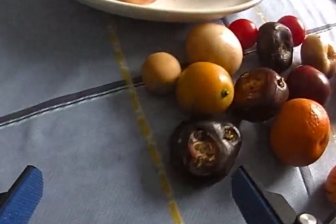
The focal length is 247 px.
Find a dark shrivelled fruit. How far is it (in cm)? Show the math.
Position in the image: (205, 150)
Opposite edges: (205, 119), (205, 183)
Apparent size = 183 - 119 = 64 px
Real size ≈ 3.8 cm
Distance from the camera = focal length × real size / apparent size = 247 × 3.8 / 64 = 14.7 cm
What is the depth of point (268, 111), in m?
0.147
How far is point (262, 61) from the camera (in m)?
0.186
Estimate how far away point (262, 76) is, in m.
0.154
